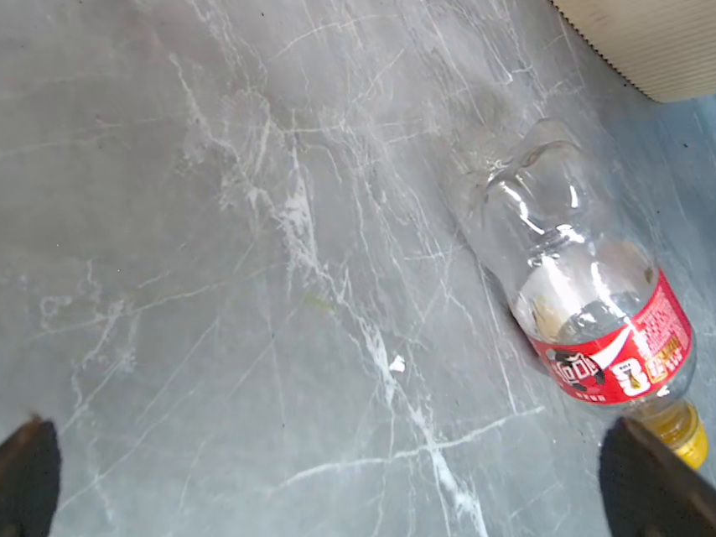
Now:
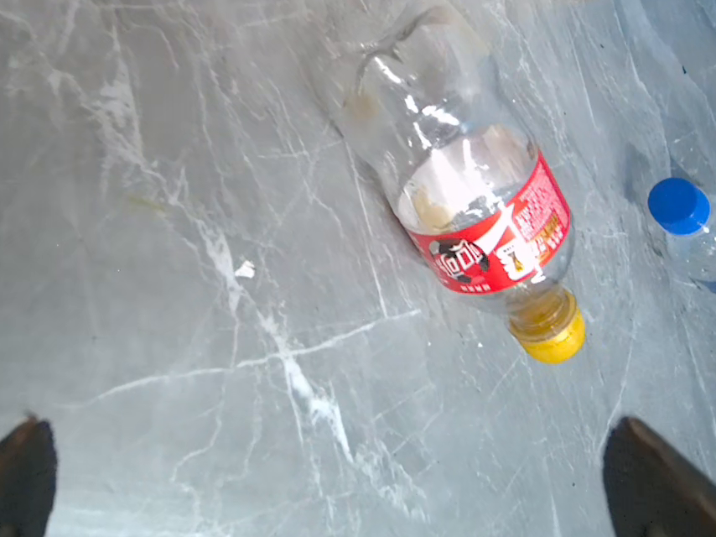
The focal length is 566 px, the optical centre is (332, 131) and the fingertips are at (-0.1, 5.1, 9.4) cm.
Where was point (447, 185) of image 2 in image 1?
[561, 292]
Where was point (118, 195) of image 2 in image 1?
[299, 295]
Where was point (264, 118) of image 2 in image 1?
[407, 223]
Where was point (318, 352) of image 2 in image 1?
[459, 446]
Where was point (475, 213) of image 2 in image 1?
[589, 319]
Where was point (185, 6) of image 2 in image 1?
[345, 127]
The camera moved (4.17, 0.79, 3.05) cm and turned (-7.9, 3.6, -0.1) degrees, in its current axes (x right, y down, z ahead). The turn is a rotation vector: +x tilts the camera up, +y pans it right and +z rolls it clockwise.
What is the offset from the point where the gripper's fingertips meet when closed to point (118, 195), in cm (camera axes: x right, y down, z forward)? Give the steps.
Match in image 1: (299, 295)
Lens distortion: small
Without the rotation = (299, 295) rotated by (7.9, -3.6, 0.1) degrees = (264, 214)
Shift in x = 264 - 118 = 146 px
Pixels from centre = 264 - 332 = -68 px
Depth = (focal length * move right - pixels from centre * move ahead) / shift = (566 * 4.17 - (-68) * 3.05) / 146 = (2360.22 - (-207.4)) / 146 = 2567.62 / 146 = 17.6 cm
Right of the camera = (x - centre x) * depth / focal length = (118 - 332) * 17.6 / 566 = -6.7 cm
Down from the camera = (y - centre y) * depth / focal length = (195 - 131) * 17.6 / 566 = 2.0 cm
From the fingertips = (right, down, depth) - fingertips = (-6.7, 2.0, 17.6) - (-0.1, 5.1, 9.4) = (-6.6, -3.1, 8.2) cm
Between the fingers? no
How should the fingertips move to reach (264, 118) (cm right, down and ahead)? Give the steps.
Match in image 1: (407, 223)
Lens distortion: small
Without the rotation = (407, 223) rotated by (7.9, -3.6, 0.1) degrees = (370, 144)
Shift in x = 370 - 264 = 106 px
Pixels from centre = 370 - 332 = 38 px
Depth = (focal length * move right - pixels from centre * move ahead) / shift = (566 * 4.17 - 38 * 3.05) / 106 = (2360.22 - 115.9) / 106 = 2244.32 / 106 = 21.2 cm
Right of the camera = (x - centre x) * depth / focal length = (264 - 332) * 21.2 / 566 = -2.5 cm
Down from the camera = (y - centre y) * depth / focal length = (118 - 131) * 21.2 / 566 = -0.5 cm
From the fingertips = (right, down, depth) - fingertips = (-2.5, -0.5, 21.2) - (-0.1, 5.1, 9.4) = (-2.4, -5.6, 11.8) cm
Between the fingers? no
